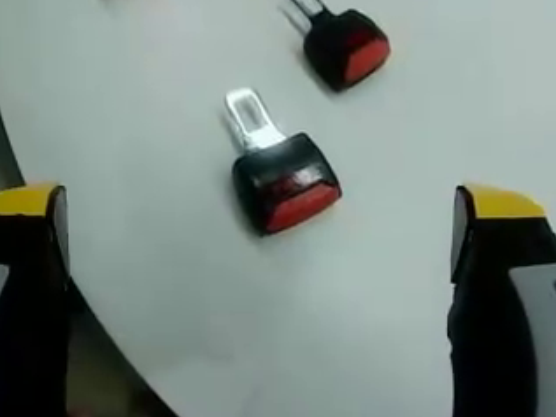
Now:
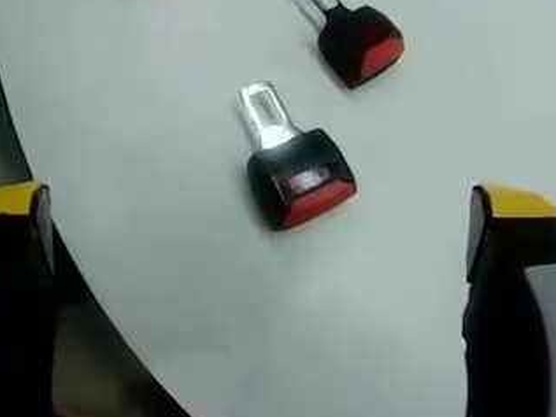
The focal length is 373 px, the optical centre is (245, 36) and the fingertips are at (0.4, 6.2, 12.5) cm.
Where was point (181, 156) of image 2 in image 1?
[168, 163]
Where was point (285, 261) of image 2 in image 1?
[273, 266]
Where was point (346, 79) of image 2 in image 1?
[332, 83]
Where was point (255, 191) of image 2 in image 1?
[241, 197]
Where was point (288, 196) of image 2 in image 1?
[273, 201]
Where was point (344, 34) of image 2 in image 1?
[328, 38]
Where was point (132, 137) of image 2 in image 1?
[121, 145]
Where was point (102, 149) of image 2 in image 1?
[92, 155]
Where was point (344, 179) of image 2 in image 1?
[328, 183]
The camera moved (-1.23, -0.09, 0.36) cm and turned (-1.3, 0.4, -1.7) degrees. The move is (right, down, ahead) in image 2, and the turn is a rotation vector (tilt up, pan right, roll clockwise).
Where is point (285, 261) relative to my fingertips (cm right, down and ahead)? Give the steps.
Match in image 1: (273, 266)
Lens distortion: too large to triangulate
Depth by eye ≈ 18.4 cm
Right of the camera ≈ 2.2 cm
Down from the camera ≈ 12.9 cm
Offset = (right, down, depth) - fingertips = (2.2, 12.9, 18.4) - (0.4, 6.2, 12.5) = (1.8, 6.7, 5.9) cm
Would the fingertips close on that exact spot? no
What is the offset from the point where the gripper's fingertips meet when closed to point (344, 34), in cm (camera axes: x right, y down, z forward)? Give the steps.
Match in image 1: (328, 38)
Lens distortion: small
With the camera's turn undone = (328, 38) rotated by (1.3, -0.4, 1.7) degrees = (325, 32)
Shift in x = 325 - 344 = -19 px
Pixels from centre = 325 - 245 = 80 px
Depth = (focal length × move right - pixels from centre × move ahead) / shift = (373 × (-1.23) - 80 × 0.36) / (-19) = (-458.79 - 28.8) / (-19) = -487.59 / (-19) = 25.7 cm
Right of the camera ≈ 7.0 cm
Down from the camera ≈ -0.2 cm
Offset = (right, down, depth) - fingertips = (7.0, -0.2, 25.7) - (0.4, 6.2, 12.5) = (6.6, -6.4, 13.2) cm
Would the fingertips close on that exact spot? no
